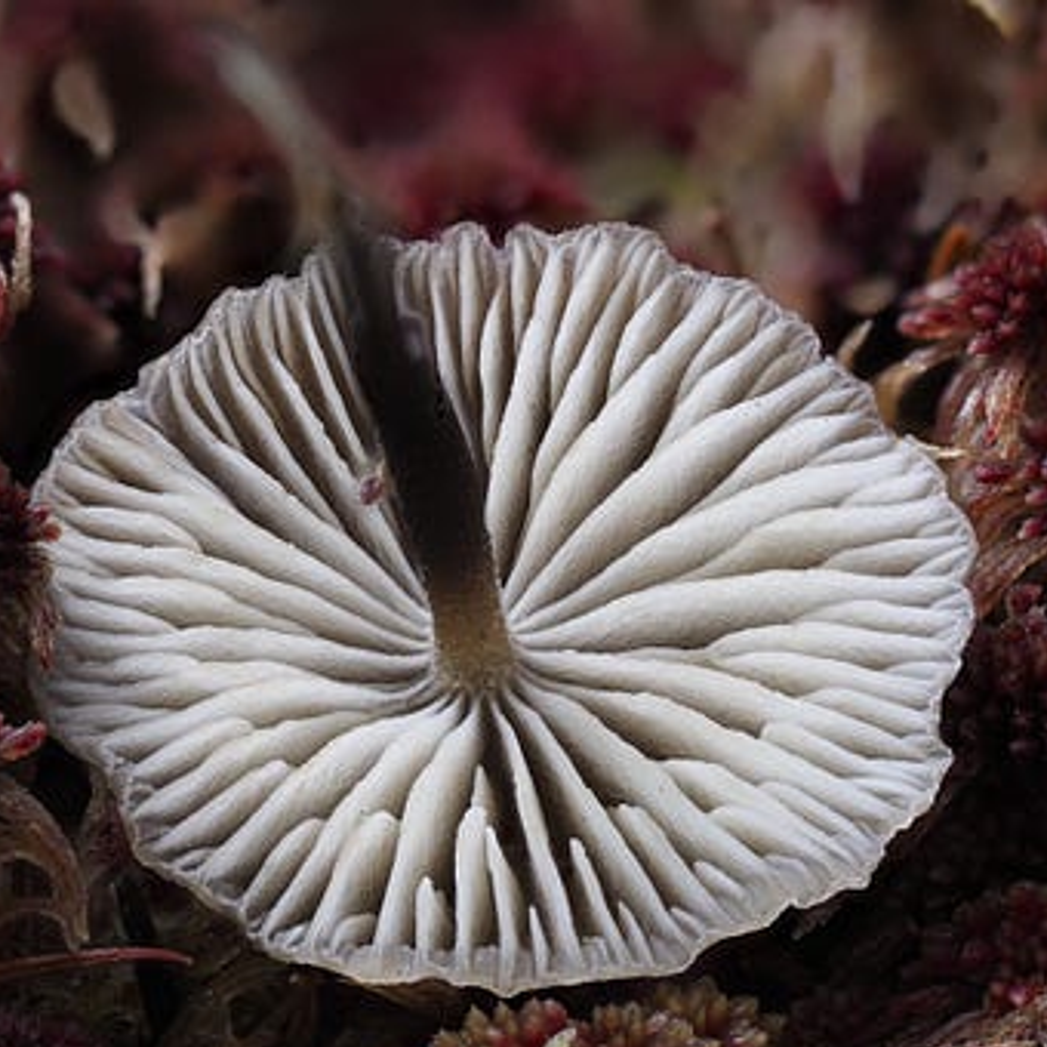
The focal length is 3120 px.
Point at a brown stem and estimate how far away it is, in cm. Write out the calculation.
Pixel: (426, 472)
Edges: (346, 220), (494, 688)
Apparent span = √((494 - 346)² + (688 - 220)²) = 491 px
Real span ≈ 1.8 cm
Distance from the camera = focal length · real span / apparent span = 3120 · 1.8 / 491 = 11.4 cm
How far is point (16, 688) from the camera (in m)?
0.120
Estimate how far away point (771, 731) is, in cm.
11.4
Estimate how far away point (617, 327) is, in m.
0.127
